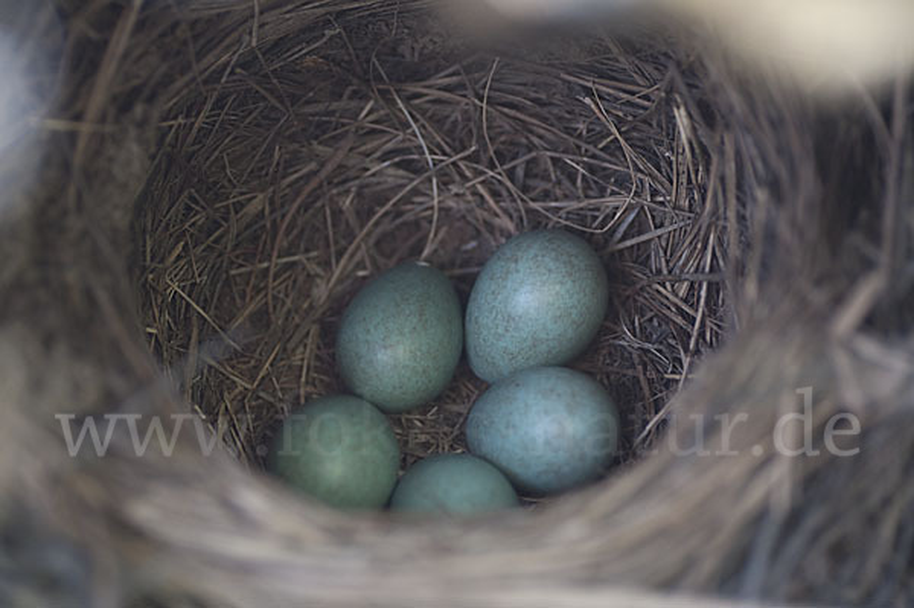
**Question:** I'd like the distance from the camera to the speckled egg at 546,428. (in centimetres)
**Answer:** ~20.0 cm

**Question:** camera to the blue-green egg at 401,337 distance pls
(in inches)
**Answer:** ~8.5 in

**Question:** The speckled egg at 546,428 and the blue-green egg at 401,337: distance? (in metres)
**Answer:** ~0.034 m

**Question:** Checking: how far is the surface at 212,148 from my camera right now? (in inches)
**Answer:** ~8.4 in

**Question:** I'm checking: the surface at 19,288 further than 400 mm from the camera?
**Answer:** No

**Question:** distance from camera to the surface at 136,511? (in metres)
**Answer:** ~0.159 m

